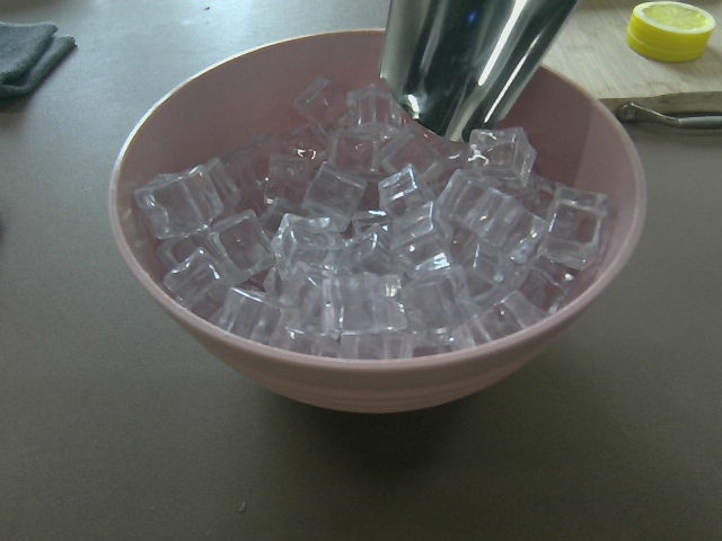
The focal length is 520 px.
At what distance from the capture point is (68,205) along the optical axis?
33.1 cm

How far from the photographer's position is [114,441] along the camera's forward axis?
0.231 meters

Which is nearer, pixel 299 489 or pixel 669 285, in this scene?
pixel 299 489

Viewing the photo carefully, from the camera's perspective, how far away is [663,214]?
316 millimetres

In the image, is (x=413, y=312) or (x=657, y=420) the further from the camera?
(x=657, y=420)

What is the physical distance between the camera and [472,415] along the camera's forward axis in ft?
0.772

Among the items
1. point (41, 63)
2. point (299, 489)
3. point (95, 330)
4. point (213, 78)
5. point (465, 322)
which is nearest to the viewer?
point (465, 322)

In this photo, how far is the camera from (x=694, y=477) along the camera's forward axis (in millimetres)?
216

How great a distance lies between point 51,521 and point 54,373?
71 millimetres

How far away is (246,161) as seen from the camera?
25.9 centimetres

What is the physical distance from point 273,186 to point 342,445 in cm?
12.6

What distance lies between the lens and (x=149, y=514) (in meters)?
0.211

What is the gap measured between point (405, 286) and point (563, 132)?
0.106 m

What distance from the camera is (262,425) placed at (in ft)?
0.768

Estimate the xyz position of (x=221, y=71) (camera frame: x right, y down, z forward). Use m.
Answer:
(-0.066, -0.096, 0.249)

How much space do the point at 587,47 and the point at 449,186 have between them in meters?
0.264

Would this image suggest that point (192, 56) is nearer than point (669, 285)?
No

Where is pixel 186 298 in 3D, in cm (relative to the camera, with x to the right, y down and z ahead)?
(-6.4, 0.9, 19.1)

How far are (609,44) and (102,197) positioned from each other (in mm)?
396

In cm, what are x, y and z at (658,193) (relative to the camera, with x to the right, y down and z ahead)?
(18.6, -5.0, 32.8)

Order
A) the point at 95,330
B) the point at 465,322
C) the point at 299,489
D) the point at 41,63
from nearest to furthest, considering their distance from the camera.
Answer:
1. the point at 465,322
2. the point at 299,489
3. the point at 95,330
4. the point at 41,63

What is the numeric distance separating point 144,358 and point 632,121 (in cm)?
35.8

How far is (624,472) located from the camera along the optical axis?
0.714 ft
